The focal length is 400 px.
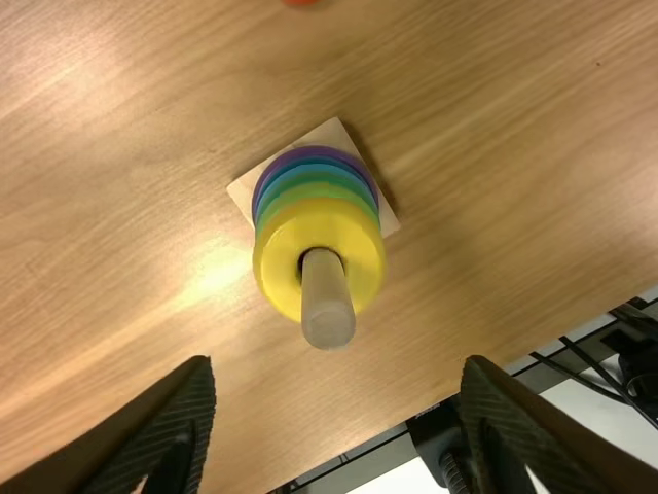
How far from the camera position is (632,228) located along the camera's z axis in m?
0.30

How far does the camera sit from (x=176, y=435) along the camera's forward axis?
0.06 m

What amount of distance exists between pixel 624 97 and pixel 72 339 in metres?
0.43

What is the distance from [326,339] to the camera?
0.380 feet

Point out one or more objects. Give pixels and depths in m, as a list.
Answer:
- peg (327, 312): 0.113 m

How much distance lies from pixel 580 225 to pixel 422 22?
18.5 cm

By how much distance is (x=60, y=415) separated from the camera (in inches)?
12.15

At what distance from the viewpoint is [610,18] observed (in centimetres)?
26.2

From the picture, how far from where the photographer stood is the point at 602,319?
1.137ft

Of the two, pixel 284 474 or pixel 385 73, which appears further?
pixel 284 474

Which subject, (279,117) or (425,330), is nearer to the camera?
(279,117)

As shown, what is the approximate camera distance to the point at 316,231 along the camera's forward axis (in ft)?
0.48

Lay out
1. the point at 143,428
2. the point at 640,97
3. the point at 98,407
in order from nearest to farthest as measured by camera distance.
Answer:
the point at 143,428
the point at 640,97
the point at 98,407

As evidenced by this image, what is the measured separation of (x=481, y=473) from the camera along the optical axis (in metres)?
0.07

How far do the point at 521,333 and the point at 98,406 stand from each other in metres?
0.34

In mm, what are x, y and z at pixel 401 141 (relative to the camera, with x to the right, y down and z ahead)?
(47, -70, 273)

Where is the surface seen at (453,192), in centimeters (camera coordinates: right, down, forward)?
(8.6, -3.7, 28.4)

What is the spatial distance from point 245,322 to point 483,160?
8.16 inches
